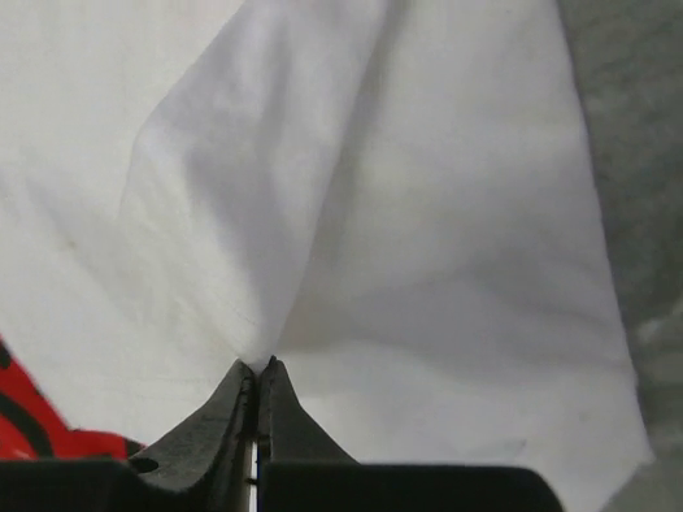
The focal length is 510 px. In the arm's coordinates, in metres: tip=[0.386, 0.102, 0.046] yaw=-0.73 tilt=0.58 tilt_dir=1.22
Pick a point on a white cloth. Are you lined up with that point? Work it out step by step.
White cloth: at (343, 189)
Going straight down, the gripper lands at: (285, 332)
Error right in the picture: about 0.019 m
Error up in the picture: about 0.049 m
Picture right, in the arm's axes = (cos(yaw), sin(yaw)) = (cos(-0.73), sin(-0.73)) = (0.745, -0.667)
Picture up, in the arm's axes = (-sin(yaw), cos(yaw)) = (0.667, 0.745)
Move = error right * picture right + error up * picture up = 0.019 * (0.745, -0.667) + 0.049 * (0.667, 0.745) = (0.047, 0.024) m
New position = tip + move = (0.386, 0.102) + (0.047, 0.024) = (0.433, 0.126) m
Distance to move = sqrt(0.047^2 + 0.024^2) = 0.053 m
Lined up (within 0.02 m)? 0.053 >= 0.02, so no
